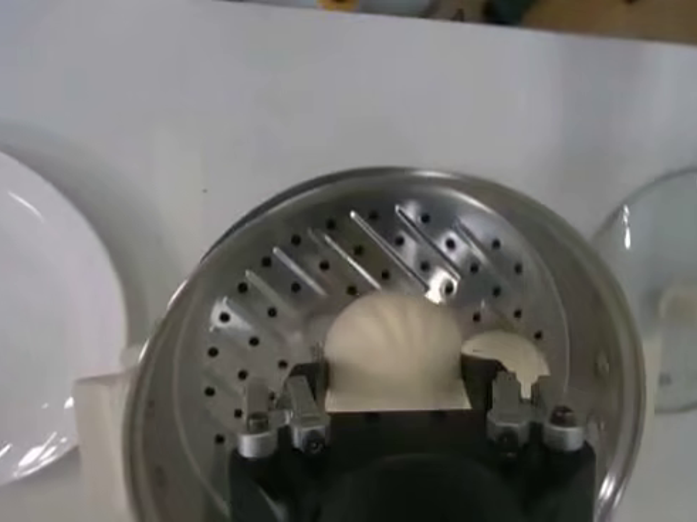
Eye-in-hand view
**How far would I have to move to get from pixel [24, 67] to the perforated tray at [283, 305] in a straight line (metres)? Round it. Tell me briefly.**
Estimated: 0.30 m.

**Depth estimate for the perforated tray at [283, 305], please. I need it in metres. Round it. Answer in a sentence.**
The camera is 0.31 m from the perforated tray at [283, 305].

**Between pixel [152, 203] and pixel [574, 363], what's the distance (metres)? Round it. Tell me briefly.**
Somewhere around 0.38 m.

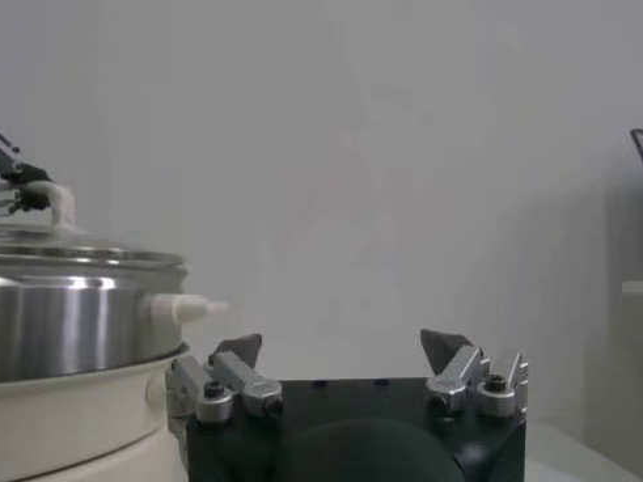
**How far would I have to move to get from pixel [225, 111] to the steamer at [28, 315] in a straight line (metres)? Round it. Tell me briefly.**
Estimated: 0.54 m.

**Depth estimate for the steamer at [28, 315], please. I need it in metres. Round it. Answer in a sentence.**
The camera is 0.25 m from the steamer at [28, 315].

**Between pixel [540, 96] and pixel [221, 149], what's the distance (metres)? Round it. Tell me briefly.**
Somewhere around 0.55 m.

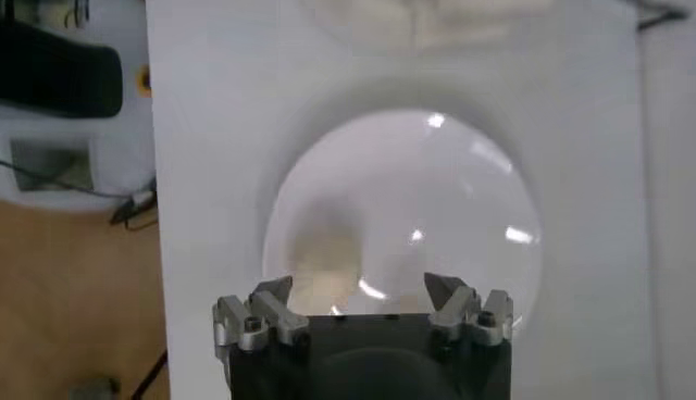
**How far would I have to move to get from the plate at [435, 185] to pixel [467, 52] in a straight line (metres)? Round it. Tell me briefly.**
Estimated: 0.17 m.

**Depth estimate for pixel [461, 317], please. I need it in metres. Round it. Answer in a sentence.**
The camera is 0.16 m from pixel [461, 317].

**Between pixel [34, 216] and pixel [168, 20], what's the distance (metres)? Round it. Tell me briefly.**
Somewhere around 1.02 m.

